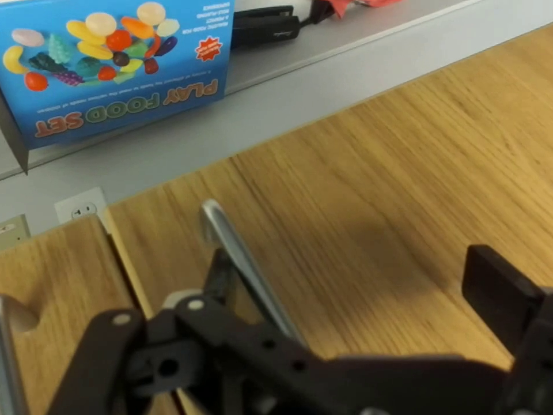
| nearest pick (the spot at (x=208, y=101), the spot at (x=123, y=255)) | spot at (x=123, y=255) |
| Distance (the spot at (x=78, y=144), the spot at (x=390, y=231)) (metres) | 0.621 |
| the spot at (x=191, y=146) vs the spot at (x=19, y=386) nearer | spot at (x=19, y=386) |
